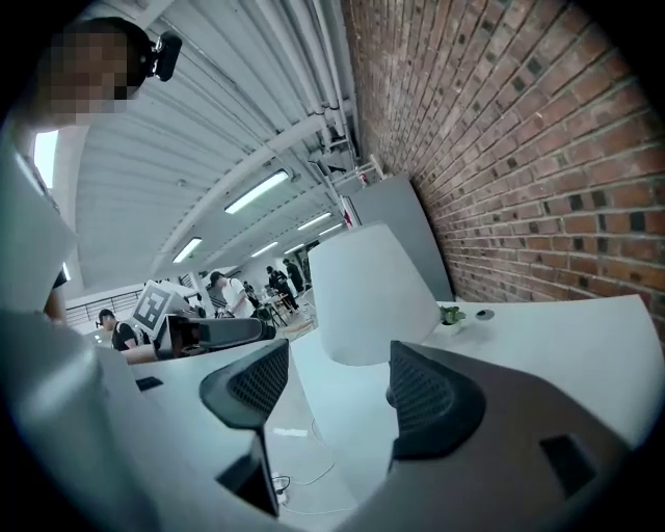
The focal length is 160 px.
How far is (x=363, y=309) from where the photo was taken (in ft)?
0.616

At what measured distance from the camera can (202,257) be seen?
4.087 meters

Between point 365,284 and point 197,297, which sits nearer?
point 365,284

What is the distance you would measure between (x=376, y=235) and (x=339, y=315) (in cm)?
11.9

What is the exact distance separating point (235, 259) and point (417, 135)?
4903 mm

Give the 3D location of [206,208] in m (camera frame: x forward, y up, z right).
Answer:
(2.155, 0.964, -2.177)

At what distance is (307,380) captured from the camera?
1.518 ft

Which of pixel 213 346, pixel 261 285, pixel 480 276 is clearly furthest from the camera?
pixel 261 285

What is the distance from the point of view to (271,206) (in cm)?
367.0

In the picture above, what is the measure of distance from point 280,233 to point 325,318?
4.093 meters

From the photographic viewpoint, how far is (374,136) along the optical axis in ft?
4.616

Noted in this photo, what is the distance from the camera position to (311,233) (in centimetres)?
392.5

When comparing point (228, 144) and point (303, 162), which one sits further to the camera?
point (303, 162)

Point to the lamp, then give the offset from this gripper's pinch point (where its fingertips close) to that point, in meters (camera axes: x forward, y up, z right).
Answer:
(369,296), offset (0.081, 0.014, 0.050)

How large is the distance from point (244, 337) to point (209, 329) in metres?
0.044

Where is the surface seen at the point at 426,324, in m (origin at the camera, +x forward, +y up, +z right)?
(0.180, -0.078, 0.121)

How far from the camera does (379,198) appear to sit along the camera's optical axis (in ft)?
3.746

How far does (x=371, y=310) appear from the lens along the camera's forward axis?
184mm
